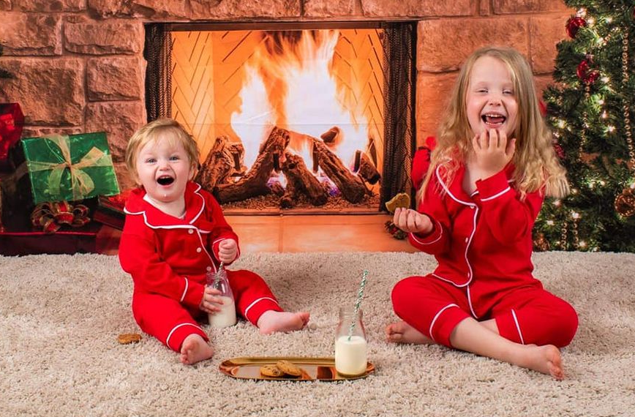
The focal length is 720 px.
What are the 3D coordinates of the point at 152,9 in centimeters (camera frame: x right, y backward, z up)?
(-66, -288, 79)

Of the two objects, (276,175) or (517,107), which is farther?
(276,175)

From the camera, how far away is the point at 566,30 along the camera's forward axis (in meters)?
2.80

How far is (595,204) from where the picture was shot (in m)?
2.75

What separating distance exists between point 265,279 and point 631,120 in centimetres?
143

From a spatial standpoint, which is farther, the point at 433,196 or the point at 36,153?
the point at 36,153

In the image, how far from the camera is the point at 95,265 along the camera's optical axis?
8.31ft

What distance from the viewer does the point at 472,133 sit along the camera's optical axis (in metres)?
1.76

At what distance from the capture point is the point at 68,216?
112 inches

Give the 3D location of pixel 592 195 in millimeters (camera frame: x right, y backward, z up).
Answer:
(1043, -2739, 49)

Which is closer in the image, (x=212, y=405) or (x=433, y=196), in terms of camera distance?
(x=212, y=405)

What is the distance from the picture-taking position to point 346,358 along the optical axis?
1513 millimetres

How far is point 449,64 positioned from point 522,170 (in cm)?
128

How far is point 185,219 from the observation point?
188 cm

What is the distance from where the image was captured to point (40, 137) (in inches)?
112

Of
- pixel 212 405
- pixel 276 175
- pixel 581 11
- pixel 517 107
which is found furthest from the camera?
pixel 276 175

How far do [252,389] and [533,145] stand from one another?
2.84ft

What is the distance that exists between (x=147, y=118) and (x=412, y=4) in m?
1.18

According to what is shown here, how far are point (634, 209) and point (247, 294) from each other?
1.48m

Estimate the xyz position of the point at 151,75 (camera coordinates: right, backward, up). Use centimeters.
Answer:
(-69, -299, 55)

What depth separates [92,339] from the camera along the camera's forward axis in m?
1.79

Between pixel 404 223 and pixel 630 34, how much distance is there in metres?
1.42

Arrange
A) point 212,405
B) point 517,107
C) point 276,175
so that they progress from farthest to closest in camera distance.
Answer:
point 276,175, point 517,107, point 212,405
